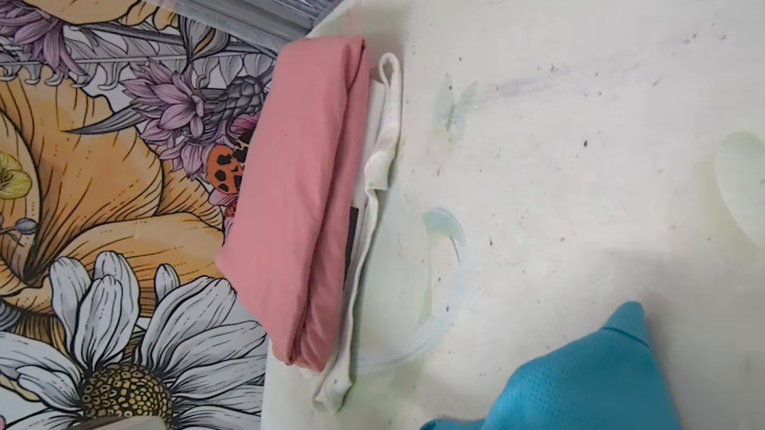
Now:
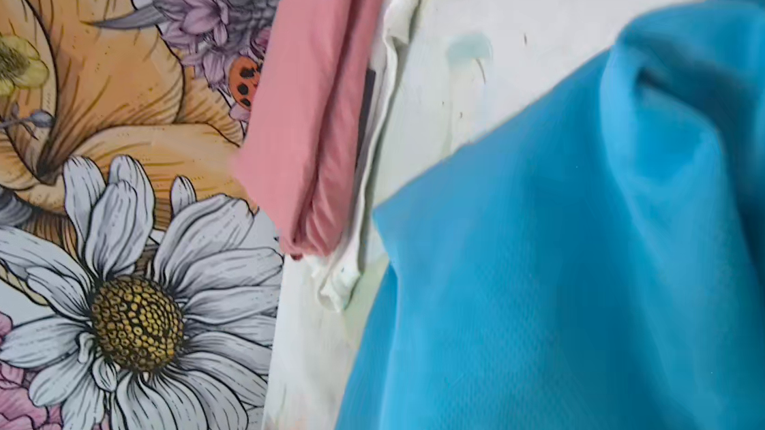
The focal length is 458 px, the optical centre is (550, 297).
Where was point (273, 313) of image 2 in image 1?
[258, 381]
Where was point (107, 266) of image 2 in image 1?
[96, 356]
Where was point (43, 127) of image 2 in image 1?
[29, 233]
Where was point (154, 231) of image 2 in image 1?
[140, 318]
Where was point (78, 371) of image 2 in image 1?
out of view
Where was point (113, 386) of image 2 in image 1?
out of view
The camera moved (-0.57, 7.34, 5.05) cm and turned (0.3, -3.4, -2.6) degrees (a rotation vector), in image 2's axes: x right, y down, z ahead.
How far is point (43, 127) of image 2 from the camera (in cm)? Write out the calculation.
Match in image 1: (29, 233)
Lens distortion: small, but non-square pixels can throw off triangulation
Depth ≈ 44.8 cm
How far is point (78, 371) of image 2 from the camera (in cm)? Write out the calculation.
Match in image 1: out of view, so can't triangulate
Depth ≈ 48.8 cm
